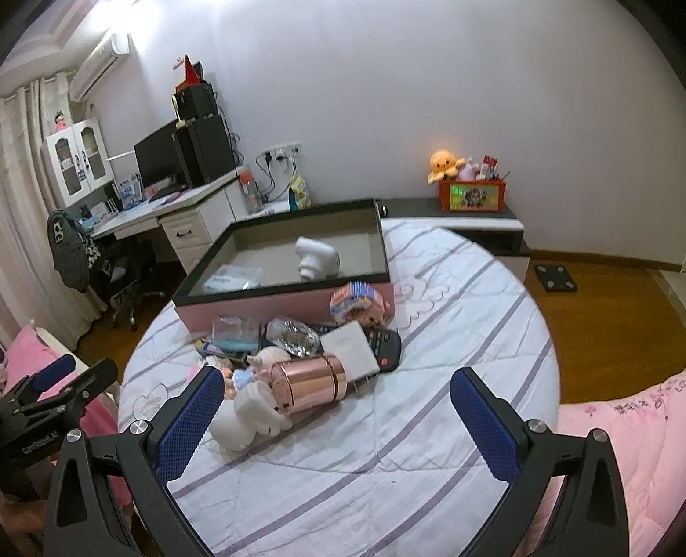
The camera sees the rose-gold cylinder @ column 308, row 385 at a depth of 19.5 cm.
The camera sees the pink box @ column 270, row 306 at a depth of 29.6 cm.
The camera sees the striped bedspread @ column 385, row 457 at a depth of 17.0 cm.
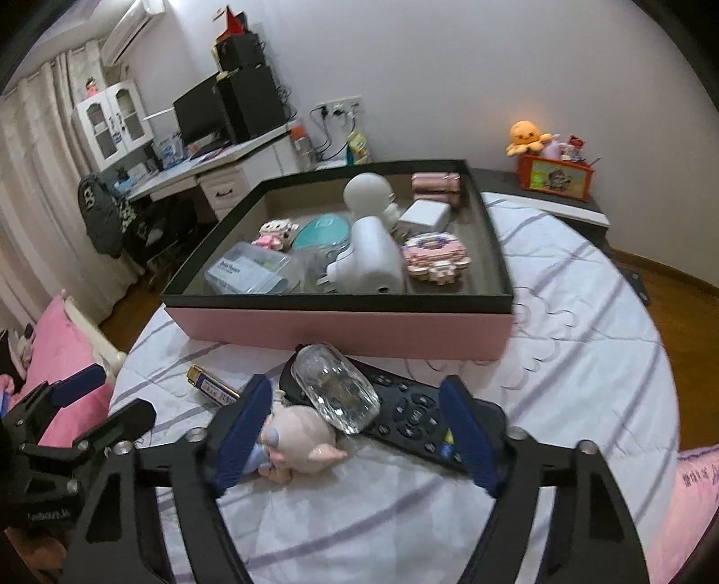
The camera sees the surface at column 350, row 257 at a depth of 20.0 cm.
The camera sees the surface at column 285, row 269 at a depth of 23.7 cm.
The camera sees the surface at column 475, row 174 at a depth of 103.7 cm.
